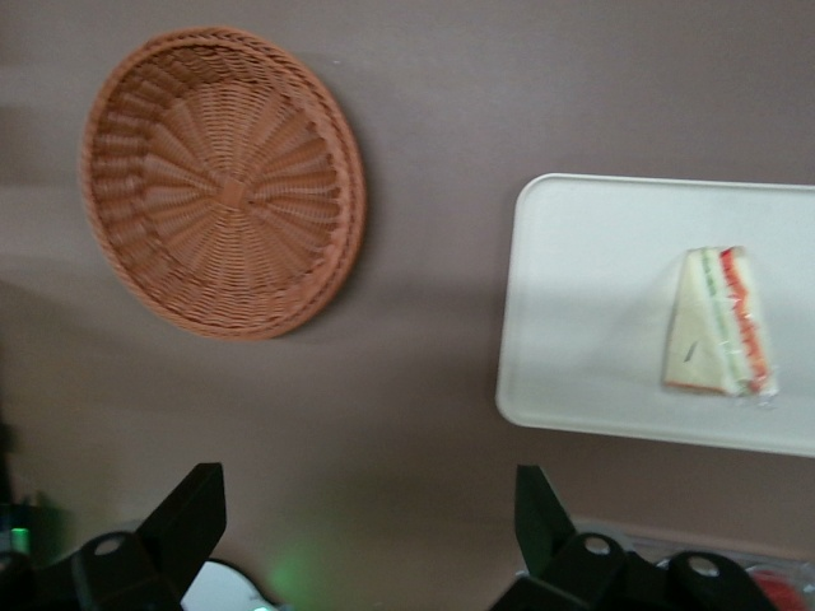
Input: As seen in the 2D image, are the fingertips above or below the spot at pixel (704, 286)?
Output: below
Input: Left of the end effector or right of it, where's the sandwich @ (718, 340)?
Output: right
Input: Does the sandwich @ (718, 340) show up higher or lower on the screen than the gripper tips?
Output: higher
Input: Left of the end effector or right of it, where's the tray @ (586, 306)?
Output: right
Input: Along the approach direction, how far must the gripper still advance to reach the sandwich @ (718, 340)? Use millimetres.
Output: approximately 256 mm
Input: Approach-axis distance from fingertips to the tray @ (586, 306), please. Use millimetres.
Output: approximately 342 mm
